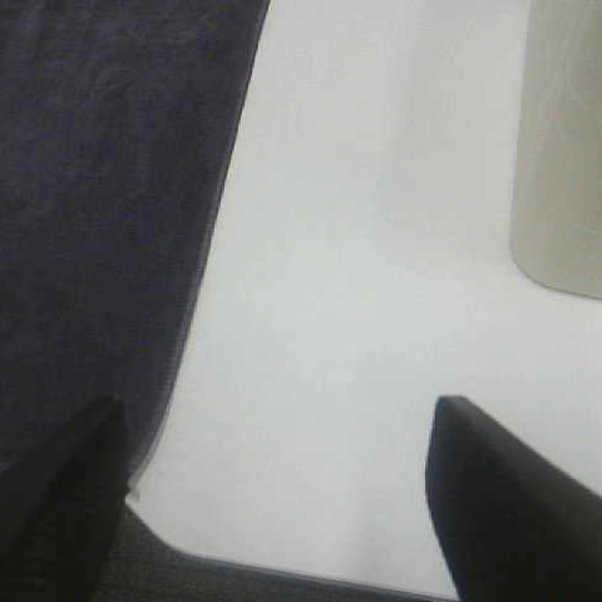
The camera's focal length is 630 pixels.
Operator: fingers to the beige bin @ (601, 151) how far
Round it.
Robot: Approx. 10 inches
